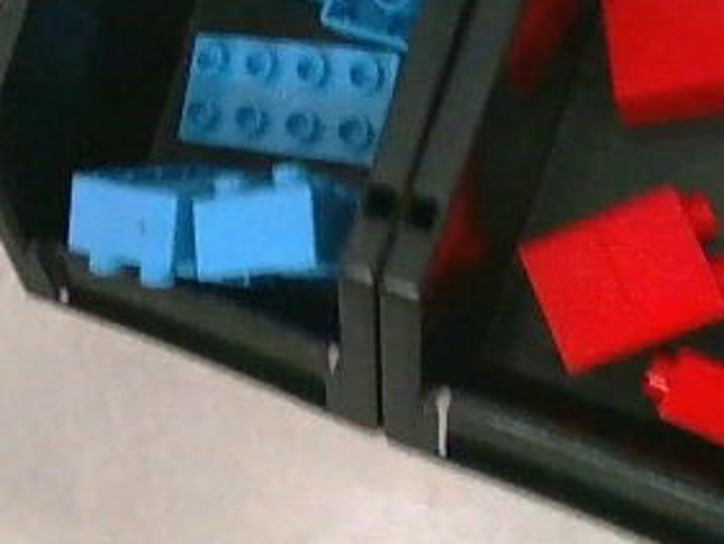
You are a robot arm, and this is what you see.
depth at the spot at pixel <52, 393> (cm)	33.1
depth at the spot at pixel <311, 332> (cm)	25.7
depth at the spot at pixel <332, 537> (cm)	29.7
